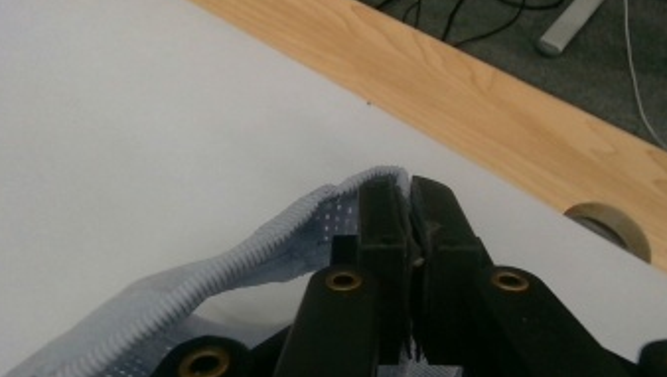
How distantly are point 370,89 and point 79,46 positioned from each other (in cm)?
19.4

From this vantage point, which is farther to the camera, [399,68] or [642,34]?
[642,34]

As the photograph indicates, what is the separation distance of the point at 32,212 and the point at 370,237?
0.215m

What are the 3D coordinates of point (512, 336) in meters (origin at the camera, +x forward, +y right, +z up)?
(0.058, 0.025, -0.021)

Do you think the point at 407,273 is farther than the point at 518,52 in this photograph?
No

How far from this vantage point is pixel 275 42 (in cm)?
31.8

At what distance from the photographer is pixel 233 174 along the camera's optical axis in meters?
0.235

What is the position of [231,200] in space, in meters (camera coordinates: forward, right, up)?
(0.227, -0.052, -0.006)

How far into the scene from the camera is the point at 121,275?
207 millimetres

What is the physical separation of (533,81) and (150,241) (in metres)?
1.161

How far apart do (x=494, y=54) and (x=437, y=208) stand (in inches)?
49.04

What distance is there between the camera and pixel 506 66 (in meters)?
1.168

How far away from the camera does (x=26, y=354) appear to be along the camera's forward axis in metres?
0.189

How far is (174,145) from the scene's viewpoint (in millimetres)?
247

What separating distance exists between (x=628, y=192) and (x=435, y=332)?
0.230 meters

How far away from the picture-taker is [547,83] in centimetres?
113.1

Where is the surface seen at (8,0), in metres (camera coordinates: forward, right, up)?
(0.316, -0.229, 0.133)

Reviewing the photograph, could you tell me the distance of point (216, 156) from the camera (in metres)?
0.242

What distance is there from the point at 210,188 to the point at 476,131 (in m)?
0.167

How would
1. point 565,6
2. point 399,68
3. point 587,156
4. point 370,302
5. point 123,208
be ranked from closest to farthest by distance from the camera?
point 370,302
point 123,208
point 587,156
point 399,68
point 565,6

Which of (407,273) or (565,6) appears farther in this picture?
(565,6)

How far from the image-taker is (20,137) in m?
0.252

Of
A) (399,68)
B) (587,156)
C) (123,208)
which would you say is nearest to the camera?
(123,208)
